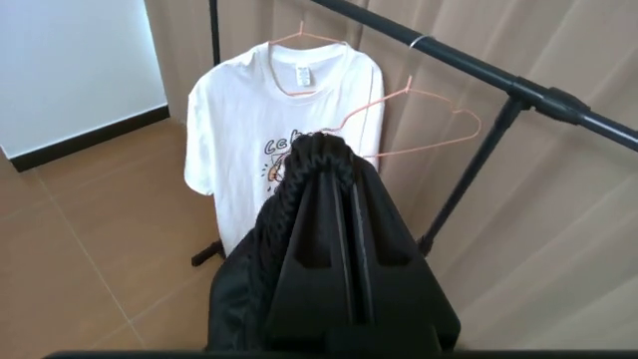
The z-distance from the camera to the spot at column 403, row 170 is 0.995 m.
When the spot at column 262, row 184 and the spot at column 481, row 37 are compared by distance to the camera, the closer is the spot at column 481, row 37.
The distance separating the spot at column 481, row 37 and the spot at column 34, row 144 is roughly 1.978 m.
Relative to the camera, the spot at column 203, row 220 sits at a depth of 1.641 m.
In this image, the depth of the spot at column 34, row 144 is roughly 1.600 m.
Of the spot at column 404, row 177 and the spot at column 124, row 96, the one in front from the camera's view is the spot at column 404, row 177.
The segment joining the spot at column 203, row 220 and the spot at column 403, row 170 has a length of 1.077 m.
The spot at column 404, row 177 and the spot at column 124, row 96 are 1.604 m apart.
